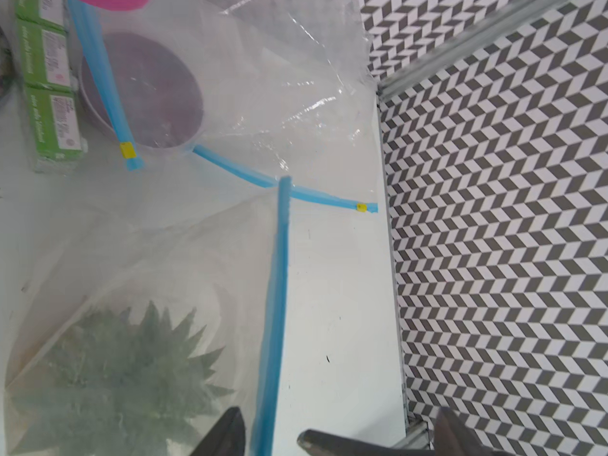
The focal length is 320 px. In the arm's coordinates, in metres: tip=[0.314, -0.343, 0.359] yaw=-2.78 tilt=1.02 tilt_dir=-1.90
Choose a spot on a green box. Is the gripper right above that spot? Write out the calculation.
Green box: at (44, 46)
Where the gripper would land: (253, 395)
Error right in the picture ≈ -0.072 m
Error up in the picture ≈ 0.230 m
Picture right, in the arm's axes = (cos(yaw), sin(yaw)) = (cos(-2.78), sin(-2.78)) = (-0.935, -0.354)
Picture up, in the arm's axes = (-sin(yaw), cos(yaw)) = (0.354, -0.935)
Move = error right × picture right + error up × picture up = -0.072 × (-0.935, -0.354) + 0.230 × (0.354, -0.935) = (0.149, -0.190) m
Target = tip + move = (0.314, -0.343) + (0.149, -0.190) = (0.463, -0.533) m
Length of the move = √(0.149² + (-0.190)²) = 0.241 m
Lined up (within 0.02 m)? 0.241 ≥ 0.02, so no
